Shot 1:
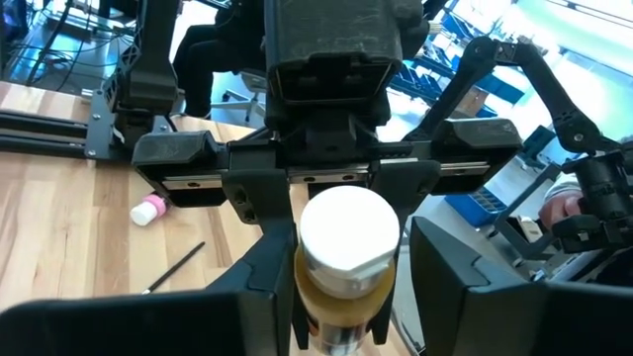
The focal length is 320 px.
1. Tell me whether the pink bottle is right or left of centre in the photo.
left
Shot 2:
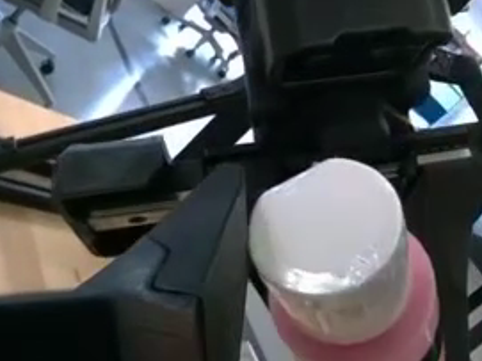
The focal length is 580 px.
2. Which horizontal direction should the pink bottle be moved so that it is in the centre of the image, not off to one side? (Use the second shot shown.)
left
